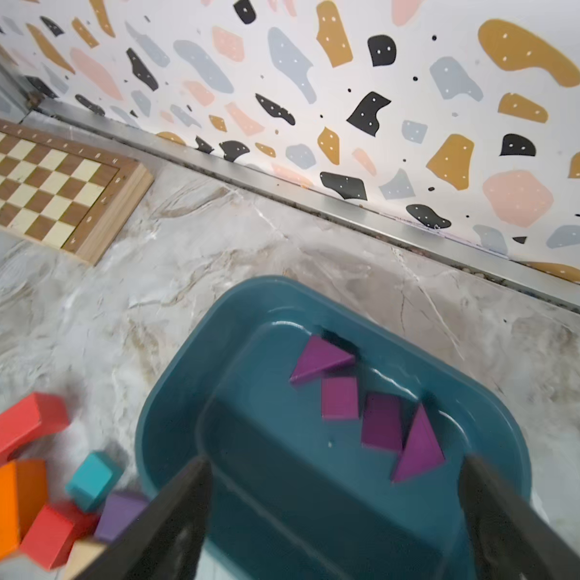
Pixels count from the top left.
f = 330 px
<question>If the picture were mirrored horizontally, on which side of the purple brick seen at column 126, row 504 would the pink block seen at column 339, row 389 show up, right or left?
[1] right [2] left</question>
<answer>[2]</answer>
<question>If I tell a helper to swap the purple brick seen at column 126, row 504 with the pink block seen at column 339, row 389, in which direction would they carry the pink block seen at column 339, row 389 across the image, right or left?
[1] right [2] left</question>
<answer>[2]</answer>
